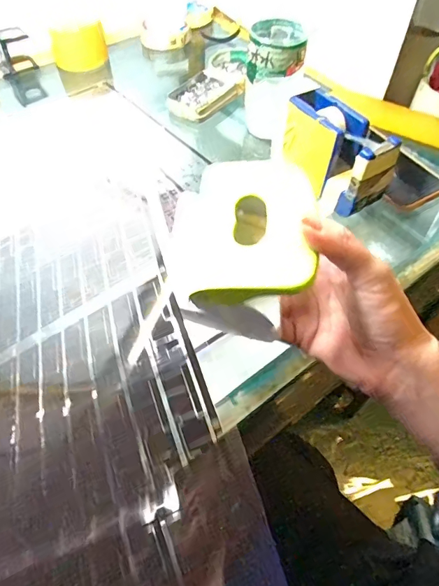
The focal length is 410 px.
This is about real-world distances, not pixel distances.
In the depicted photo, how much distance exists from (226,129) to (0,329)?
37.2cm

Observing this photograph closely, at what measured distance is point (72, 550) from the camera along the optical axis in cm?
28.0

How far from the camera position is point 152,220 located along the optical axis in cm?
28.3

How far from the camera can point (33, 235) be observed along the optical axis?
341 millimetres

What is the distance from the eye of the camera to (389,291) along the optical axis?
0.771ft

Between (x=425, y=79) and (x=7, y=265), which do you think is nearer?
(x=7, y=265)

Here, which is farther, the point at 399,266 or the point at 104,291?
the point at 399,266

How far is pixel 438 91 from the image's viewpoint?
0.55 metres

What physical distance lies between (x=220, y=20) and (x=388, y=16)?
1.123 ft

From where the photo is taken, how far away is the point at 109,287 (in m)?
0.27

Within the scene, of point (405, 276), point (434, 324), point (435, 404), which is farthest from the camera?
point (434, 324)

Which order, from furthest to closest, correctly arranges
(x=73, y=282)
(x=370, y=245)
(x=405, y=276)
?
1. (x=370, y=245)
2. (x=405, y=276)
3. (x=73, y=282)

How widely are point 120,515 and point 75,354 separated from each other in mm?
131

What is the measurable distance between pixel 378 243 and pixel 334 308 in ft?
1.40

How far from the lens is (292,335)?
292mm

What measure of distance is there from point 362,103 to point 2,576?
2.093ft

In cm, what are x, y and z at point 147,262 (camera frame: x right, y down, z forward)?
(-4.7, -2.0, 26.6)

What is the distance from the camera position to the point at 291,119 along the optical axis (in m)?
0.43

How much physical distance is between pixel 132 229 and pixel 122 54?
0.54m

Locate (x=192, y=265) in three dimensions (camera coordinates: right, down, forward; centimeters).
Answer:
(-1.6, -1.7, 25.0)

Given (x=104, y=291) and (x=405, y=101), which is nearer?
(x=104, y=291)

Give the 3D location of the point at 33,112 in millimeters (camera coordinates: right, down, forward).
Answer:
(-295, -286, 652)

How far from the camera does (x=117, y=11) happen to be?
673mm
